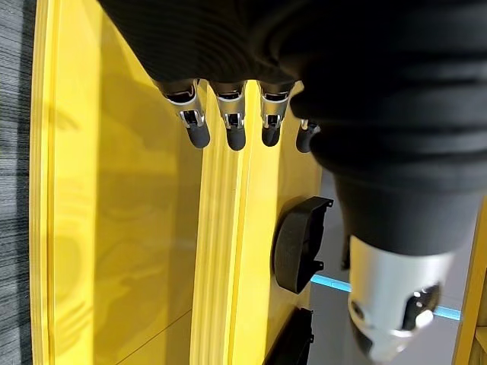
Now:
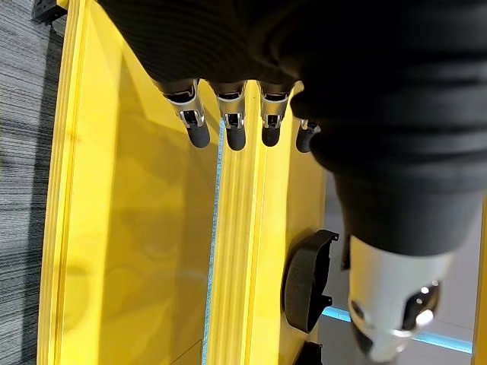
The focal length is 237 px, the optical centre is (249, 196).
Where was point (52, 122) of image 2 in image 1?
[31, 84]
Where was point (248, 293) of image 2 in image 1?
[234, 252]
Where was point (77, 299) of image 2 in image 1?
[68, 263]
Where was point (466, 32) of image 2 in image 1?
on the gripper
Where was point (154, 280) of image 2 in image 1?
[147, 247]
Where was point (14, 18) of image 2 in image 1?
out of view
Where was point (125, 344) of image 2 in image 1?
[121, 308]
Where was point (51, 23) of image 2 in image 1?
out of view
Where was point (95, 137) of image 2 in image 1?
[76, 95]
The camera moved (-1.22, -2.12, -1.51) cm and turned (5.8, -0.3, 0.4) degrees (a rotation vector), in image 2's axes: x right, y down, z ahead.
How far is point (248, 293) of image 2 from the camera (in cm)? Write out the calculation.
Match in image 1: (234, 252)
Lens distortion: small
With the camera's turn undone = (234, 252) rotated by (-5.8, 0.3, -0.4) degrees = (235, 278)
Disparity in y = 278 - 293 = -15 px
Pixels from centre = 278 - 196 = 82 px
Depth = (focal length * move down - pixels from centre * move ahead) / disparity = (237 * (-2.12) - 82 * (-1.51)) / (-15) = (-502.44 - (-123.82)) / (-15) = -378.62 / (-15) = 25.2 cm
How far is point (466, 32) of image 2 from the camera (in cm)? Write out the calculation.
Match in image 1: it moves with the camera, so can't triangulate
Depth ≈ 4.0 cm
